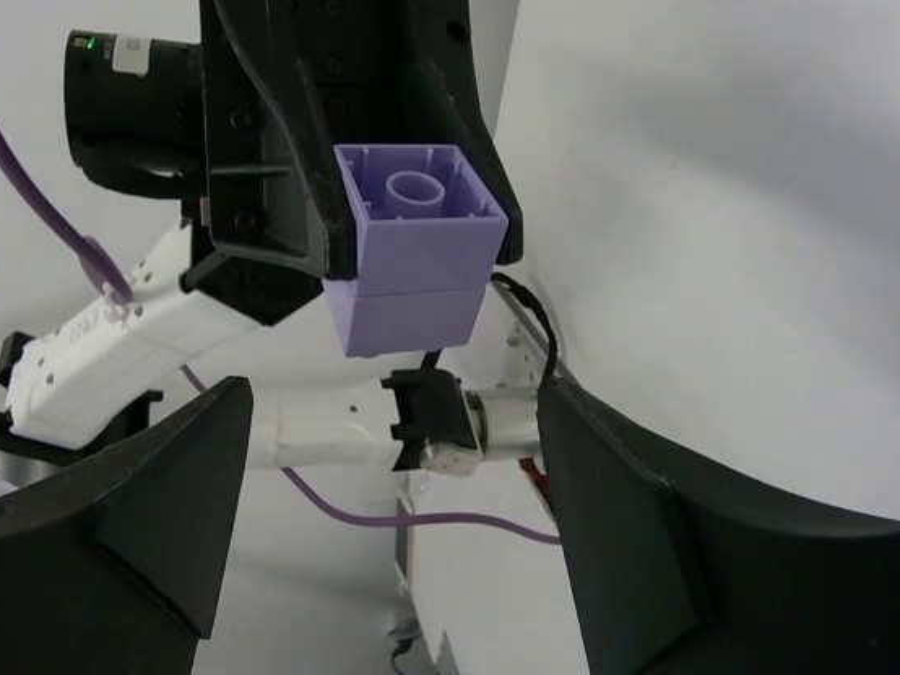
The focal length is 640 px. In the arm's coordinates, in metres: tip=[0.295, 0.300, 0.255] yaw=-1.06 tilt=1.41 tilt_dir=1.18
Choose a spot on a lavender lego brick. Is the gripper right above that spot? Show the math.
Lavender lego brick: pixel (411, 321)
Where the gripper would land: right of the image
Offset right in the image ≈ 0.002 m
Offset up in the image ≈ 0.015 m
Image right, in the arm's axes = (cos(yaw), sin(yaw)) = (cos(-1.06), sin(-1.06)) = (0.489, -0.872)
Image up, in the arm's axes = (-sin(yaw), cos(yaw)) = (0.872, 0.489)
Move = offset right × image right + offset up × image up = 0.002 × (0.489, -0.872) + 0.015 × (0.872, 0.489) = (0.014, 0.006) m
New position = tip + move = (0.295, 0.300) + (0.014, 0.006) = (0.309, 0.306) m
Length of the move = √(0.014² + 0.006²) = 0.015 m
Lined up (within 0.02 m)? 0.015 < 0.02, so yes
